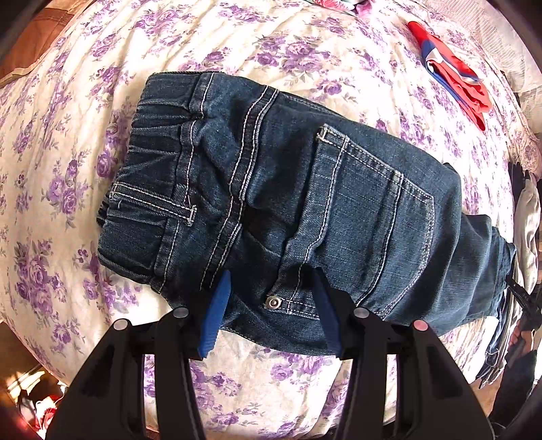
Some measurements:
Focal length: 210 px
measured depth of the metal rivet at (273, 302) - 108 mm
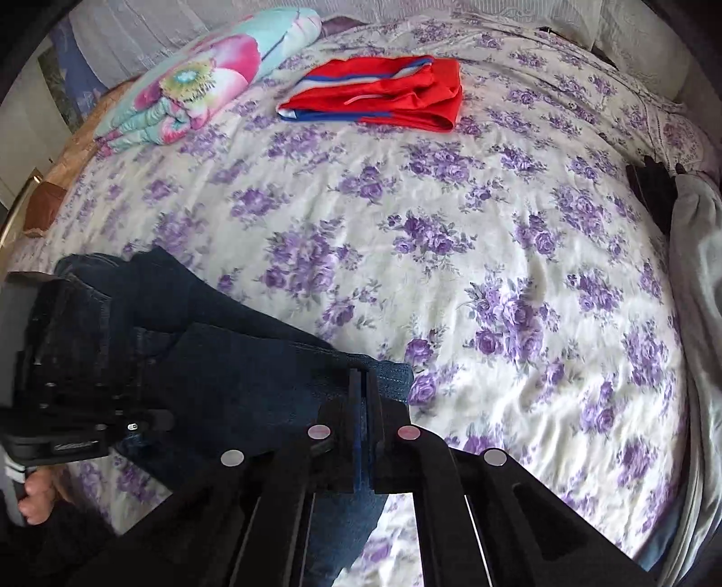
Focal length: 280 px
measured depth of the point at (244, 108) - 314 mm
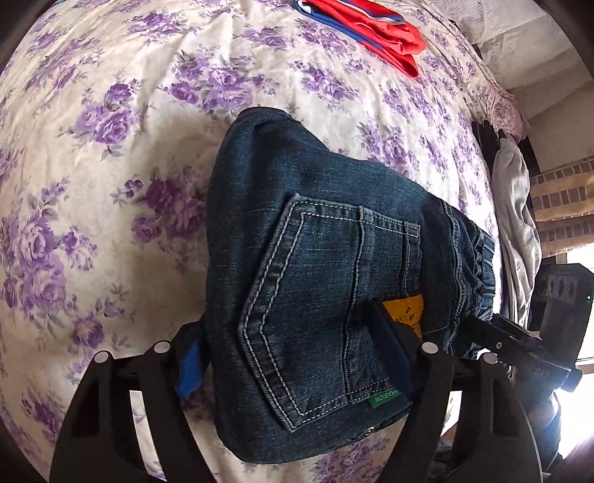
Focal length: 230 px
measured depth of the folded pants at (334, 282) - 101 mm
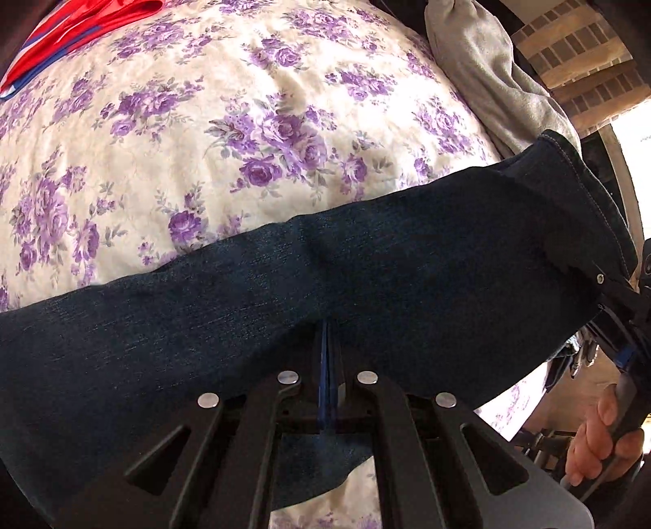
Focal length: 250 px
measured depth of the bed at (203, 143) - 108 mm
